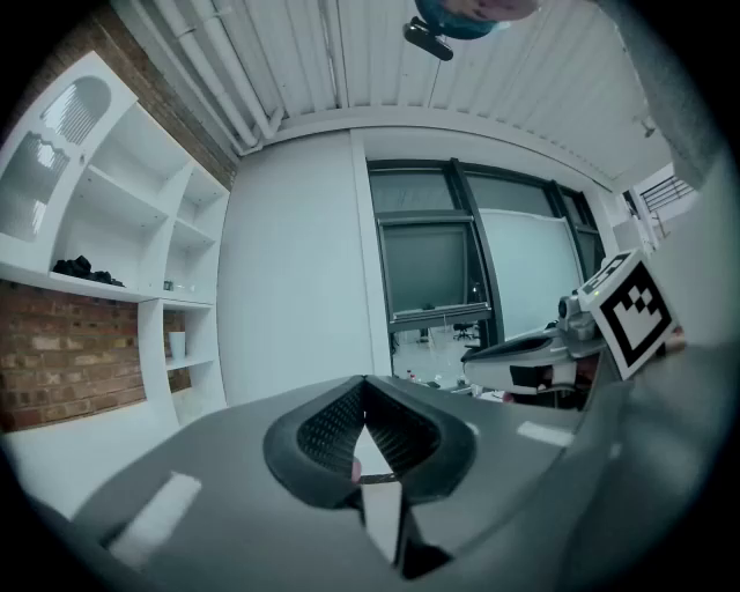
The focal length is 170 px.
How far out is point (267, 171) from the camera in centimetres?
114.6

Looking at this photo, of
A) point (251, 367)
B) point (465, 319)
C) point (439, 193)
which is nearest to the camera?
point (251, 367)

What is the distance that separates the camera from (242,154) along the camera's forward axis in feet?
3.33

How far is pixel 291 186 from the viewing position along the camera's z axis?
1120 mm

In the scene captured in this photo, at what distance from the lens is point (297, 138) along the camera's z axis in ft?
3.95

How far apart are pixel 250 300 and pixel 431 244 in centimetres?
149.2

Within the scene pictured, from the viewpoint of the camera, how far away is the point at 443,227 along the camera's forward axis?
1442 millimetres

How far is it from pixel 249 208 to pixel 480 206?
2118mm

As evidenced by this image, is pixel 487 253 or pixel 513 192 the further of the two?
pixel 513 192

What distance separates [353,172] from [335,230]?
1.660 ft

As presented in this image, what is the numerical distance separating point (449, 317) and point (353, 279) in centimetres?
79.9

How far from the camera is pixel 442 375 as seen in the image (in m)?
1.47

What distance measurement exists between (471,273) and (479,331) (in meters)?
0.55

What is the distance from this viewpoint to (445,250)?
4.921 ft

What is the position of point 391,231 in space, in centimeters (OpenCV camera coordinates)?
(17.9, -52.8, 141.4)

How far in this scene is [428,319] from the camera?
50.00 inches

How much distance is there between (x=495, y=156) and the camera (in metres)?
1.44

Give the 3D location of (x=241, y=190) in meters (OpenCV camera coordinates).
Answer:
(-1.069, -0.866, 1.124)

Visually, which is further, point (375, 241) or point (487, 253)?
point (487, 253)

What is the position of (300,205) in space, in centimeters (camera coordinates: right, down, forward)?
(-48.9, -62.4, 109.5)

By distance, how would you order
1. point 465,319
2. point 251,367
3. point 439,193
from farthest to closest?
point 439,193 > point 465,319 > point 251,367

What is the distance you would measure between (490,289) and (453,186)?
3.733 feet

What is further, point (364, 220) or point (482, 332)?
point (482, 332)

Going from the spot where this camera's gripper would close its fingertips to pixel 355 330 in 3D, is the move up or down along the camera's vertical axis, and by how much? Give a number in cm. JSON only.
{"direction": "down", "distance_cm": 15.3}

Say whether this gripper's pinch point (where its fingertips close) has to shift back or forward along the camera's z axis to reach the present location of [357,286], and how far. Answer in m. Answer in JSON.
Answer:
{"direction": "forward", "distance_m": 0.913}

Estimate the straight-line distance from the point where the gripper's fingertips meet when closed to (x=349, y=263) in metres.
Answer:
0.97

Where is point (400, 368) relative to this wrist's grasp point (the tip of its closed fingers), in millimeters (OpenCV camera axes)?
(253, 579, 1302)
